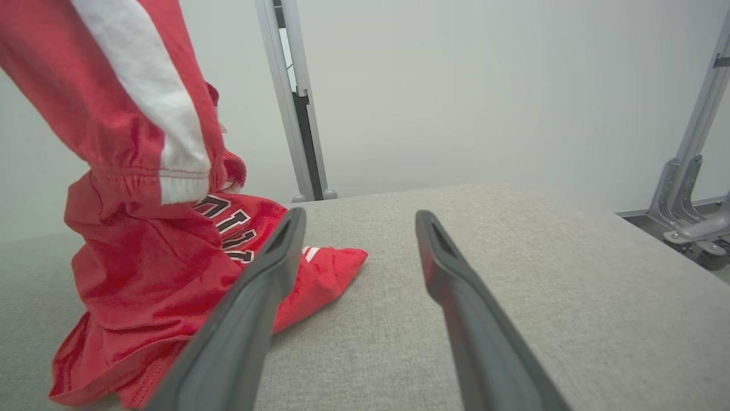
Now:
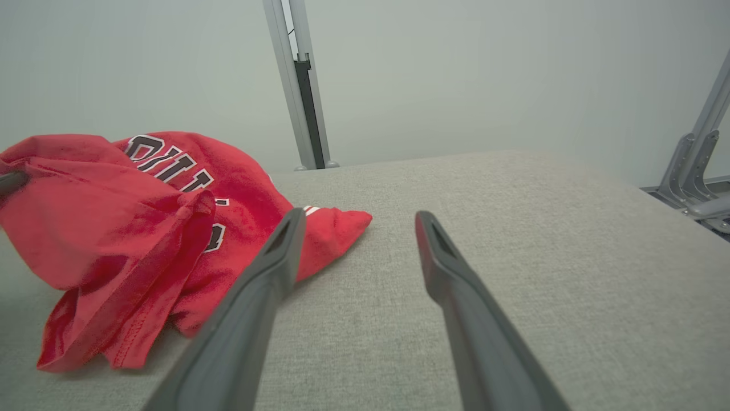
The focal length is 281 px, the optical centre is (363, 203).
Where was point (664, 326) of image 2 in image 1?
[642, 358]
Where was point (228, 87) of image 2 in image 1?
[230, 122]
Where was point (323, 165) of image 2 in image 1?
[321, 197]
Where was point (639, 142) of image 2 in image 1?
[625, 168]
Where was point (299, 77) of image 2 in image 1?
[298, 112]
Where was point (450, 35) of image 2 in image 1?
[439, 73]
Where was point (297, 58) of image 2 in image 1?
[296, 91]
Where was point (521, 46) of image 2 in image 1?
[507, 82]
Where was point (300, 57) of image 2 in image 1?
[298, 91]
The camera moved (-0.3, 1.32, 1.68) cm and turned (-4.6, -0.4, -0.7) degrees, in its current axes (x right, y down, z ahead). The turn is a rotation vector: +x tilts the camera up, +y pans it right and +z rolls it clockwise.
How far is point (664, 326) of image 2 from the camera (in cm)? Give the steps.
In image 1: (642, 358)
Lens distortion: too large to triangulate
Estimated depth ≈ 16.0 cm
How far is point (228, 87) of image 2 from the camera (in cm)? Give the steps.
In image 1: (230, 122)
Lens distortion: small
Without the rotation = (230, 122) rotated by (4.6, 0.4, 0.7) degrees = (230, 96)
Disparity in y = 96 - 87 = 9 px, too small to triangulate
Estimated depth ≈ 61.5 cm
